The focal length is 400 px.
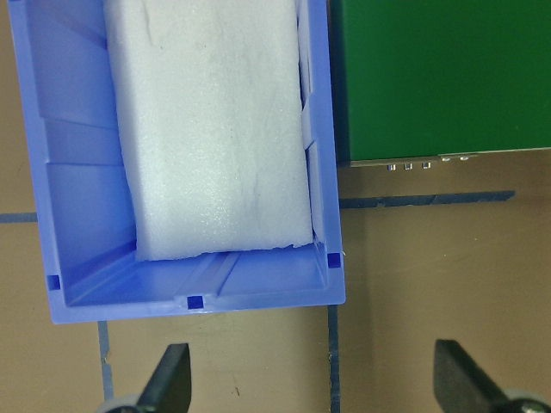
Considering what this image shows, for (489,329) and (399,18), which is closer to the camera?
(399,18)

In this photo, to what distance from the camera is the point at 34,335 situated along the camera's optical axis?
0.428 metres

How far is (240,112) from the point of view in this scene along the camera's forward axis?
368 millimetres

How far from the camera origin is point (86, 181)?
31.9 cm

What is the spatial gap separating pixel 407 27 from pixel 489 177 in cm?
17.8

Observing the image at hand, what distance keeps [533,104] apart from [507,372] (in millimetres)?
279

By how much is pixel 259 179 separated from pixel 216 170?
41mm

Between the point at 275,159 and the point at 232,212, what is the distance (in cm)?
6.5

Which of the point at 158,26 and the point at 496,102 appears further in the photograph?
the point at 158,26

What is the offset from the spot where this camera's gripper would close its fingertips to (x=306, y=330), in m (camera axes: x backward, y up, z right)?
(-0.260, -0.072, 0.017)

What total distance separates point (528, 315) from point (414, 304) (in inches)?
4.66

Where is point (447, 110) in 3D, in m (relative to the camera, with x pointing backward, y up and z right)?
(-0.320, 0.078, 0.136)

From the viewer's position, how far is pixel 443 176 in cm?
40.1

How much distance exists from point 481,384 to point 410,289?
1.026 feet

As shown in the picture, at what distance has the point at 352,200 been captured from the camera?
0.406m

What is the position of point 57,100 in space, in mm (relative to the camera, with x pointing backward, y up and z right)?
(-290, 79, -161)

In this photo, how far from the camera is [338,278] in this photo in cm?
27.2

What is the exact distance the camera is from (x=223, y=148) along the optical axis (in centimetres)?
37.2

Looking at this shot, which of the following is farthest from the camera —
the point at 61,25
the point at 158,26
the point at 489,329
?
the point at 489,329

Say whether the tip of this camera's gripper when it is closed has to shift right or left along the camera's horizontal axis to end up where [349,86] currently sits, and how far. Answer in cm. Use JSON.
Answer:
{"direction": "right", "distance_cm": 4.6}

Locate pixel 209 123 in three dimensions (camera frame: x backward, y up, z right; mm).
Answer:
(-370, 79, -63)

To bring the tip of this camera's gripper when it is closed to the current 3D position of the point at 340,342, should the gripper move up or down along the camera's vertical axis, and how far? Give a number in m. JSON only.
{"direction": "down", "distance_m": 0.084}

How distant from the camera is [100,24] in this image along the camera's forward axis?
361mm

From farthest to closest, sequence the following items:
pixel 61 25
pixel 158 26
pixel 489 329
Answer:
pixel 489 329
pixel 158 26
pixel 61 25

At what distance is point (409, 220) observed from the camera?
0.406 m

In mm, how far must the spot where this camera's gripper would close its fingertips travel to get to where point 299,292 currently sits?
115

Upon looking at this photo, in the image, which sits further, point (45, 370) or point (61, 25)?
point (45, 370)
